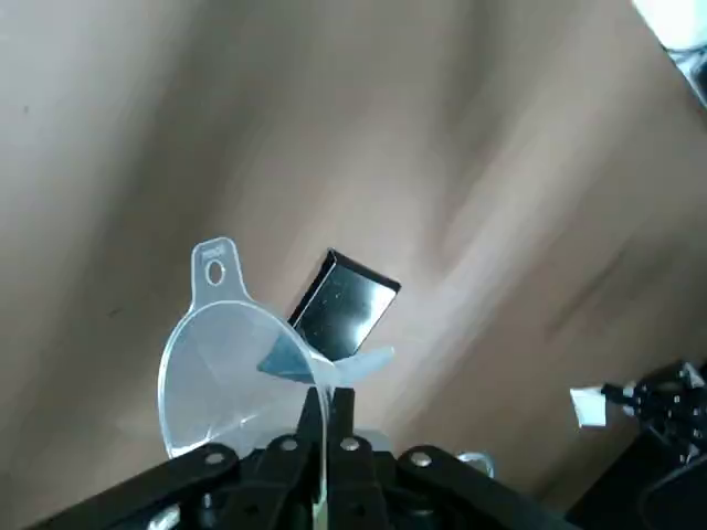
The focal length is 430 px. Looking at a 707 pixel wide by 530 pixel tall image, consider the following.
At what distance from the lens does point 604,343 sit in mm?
924

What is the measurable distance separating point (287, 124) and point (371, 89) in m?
0.11

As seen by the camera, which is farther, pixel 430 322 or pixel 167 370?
pixel 430 322

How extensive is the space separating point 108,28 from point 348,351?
1.628 feet

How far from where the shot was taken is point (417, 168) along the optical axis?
582mm

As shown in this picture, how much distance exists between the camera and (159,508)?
0.292ft

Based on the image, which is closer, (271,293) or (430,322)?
(271,293)

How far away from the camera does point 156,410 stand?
0.61 meters

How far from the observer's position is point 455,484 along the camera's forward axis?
0.304 ft

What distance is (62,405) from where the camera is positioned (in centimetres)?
55.3

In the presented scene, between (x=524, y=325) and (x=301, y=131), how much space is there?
55.1 centimetres

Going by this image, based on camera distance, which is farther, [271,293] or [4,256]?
[271,293]

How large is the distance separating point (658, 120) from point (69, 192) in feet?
2.80

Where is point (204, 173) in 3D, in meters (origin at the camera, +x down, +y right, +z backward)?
(-0.112, -0.172, -0.490)

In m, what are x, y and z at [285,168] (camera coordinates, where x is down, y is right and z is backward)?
(-0.125, -0.085, -0.520)

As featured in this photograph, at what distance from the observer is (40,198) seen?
444mm

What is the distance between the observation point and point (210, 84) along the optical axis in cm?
45.2

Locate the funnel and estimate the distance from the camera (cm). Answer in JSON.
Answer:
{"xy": [215, 381], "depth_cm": 20.1}
